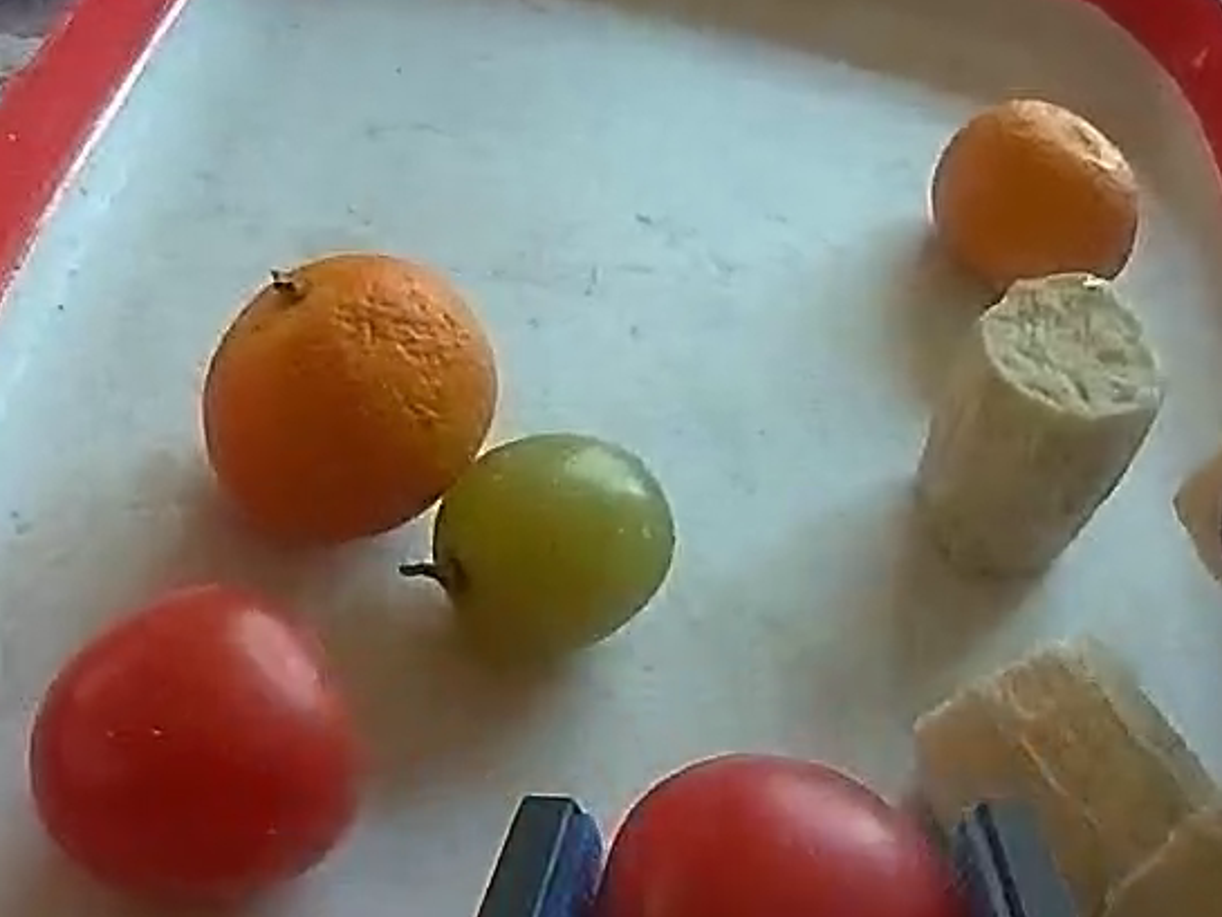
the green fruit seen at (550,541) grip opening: 28mm.
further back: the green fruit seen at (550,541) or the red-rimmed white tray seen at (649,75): The red-rimmed white tray.
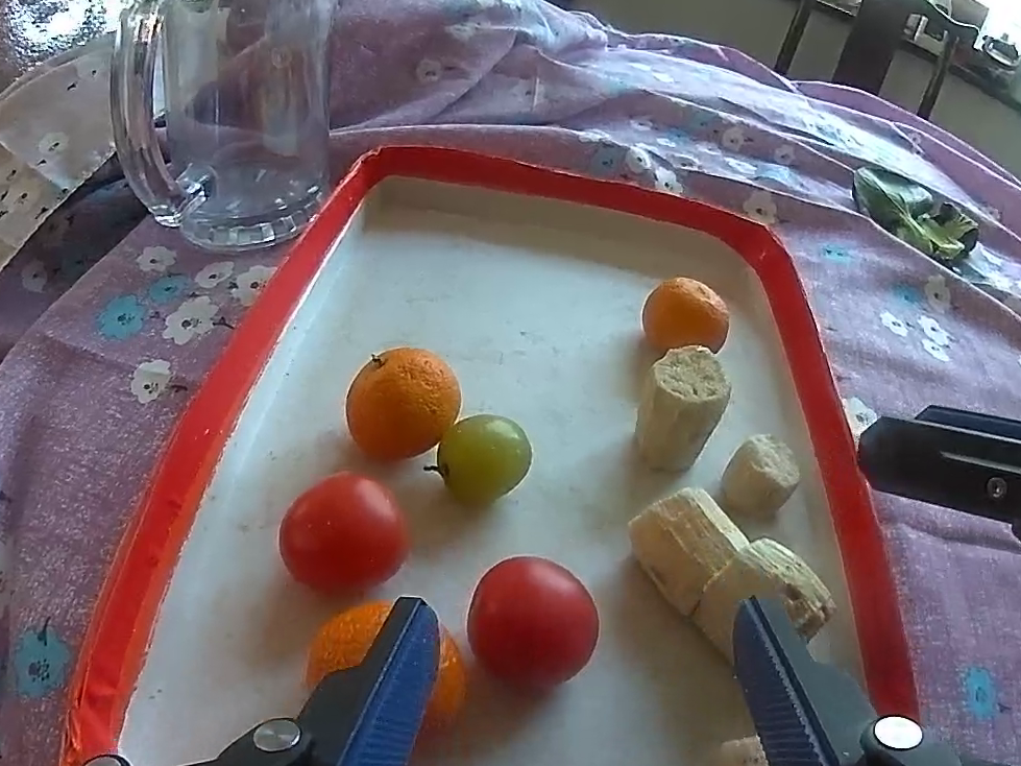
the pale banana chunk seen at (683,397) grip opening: 26mm.
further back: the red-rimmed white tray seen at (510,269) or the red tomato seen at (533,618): The red-rimmed white tray.
